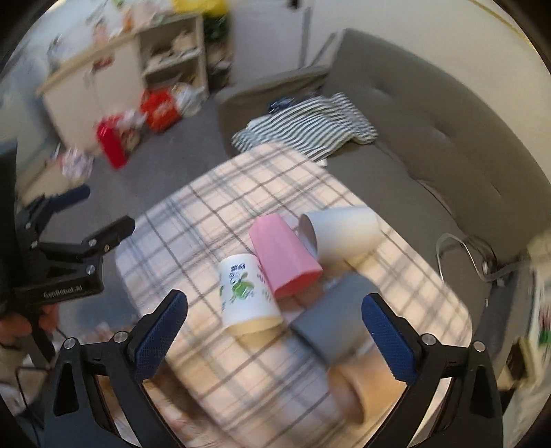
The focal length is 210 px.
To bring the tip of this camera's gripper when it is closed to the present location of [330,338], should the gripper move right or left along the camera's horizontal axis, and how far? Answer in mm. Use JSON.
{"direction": "right", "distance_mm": 54}

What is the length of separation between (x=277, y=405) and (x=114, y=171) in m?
1.494

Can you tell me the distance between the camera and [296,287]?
0.243m

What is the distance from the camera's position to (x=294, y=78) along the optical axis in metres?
0.759

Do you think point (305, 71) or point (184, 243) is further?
point (305, 71)

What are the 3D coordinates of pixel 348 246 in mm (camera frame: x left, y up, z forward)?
(-93, -19, 259)

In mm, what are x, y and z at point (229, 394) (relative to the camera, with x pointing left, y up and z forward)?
(57, -201, 200)

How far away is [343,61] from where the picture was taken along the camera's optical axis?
2.236 feet

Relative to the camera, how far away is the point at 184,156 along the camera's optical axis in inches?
43.97

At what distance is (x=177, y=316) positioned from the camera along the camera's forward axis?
3.64 inches

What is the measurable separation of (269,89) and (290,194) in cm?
64.6

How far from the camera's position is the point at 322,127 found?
0.697m

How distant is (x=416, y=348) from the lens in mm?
58

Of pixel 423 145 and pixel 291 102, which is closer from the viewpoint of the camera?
pixel 423 145

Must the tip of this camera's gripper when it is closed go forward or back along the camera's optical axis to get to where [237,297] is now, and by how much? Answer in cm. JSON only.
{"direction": "forward", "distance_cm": 7.7}

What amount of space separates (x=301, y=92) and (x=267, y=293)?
3.093 ft

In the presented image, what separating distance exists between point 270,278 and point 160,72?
1.844 m

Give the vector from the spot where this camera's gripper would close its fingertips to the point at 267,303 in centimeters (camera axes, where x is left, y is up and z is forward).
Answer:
(0.9, -3.7, 8.2)

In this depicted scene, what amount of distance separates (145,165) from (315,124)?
100.6 cm

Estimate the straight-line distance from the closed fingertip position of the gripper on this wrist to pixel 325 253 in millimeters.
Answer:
135

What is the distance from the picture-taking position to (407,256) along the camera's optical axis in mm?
312

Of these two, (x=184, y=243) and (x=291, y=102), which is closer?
(x=184, y=243)

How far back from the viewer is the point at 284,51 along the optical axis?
1.000 metres

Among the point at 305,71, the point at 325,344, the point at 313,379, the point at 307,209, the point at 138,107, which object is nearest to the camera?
the point at 325,344

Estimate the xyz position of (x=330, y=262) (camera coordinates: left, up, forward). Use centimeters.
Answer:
(-7.1, -3.9, 26.6)

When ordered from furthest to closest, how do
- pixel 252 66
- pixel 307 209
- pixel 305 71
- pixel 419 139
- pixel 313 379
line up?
1. pixel 252 66
2. pixel 305 71
3. pixel 419 139
4. pixel 307 209
5. pixel 313 379
